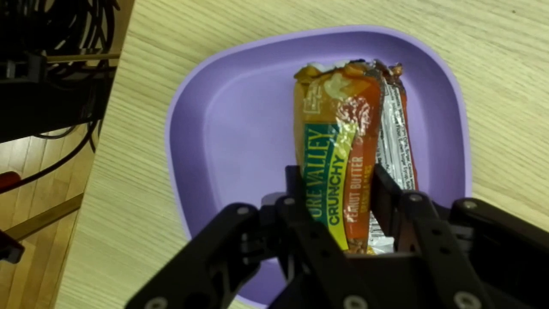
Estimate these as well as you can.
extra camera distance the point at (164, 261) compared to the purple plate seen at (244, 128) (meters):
0.038
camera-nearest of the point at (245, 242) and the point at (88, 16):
point at (245, 242)
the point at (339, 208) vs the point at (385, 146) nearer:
point at (339, 208)
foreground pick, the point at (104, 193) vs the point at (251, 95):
point at (251, 95)
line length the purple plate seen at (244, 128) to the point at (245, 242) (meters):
0.120
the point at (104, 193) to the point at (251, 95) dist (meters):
0.148
